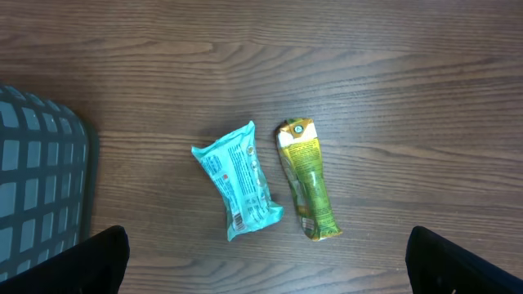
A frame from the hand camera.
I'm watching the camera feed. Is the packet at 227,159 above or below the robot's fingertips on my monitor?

above

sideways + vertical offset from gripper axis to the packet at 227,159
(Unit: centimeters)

4.2 to the left / 7.9 down

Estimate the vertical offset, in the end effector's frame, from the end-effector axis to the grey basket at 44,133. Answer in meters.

0.020 down

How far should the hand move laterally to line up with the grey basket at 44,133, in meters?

0.196 to the left

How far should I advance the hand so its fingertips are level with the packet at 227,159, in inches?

8.1

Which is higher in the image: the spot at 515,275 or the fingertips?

the fingertips

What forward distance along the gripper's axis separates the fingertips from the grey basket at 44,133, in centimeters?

14.7

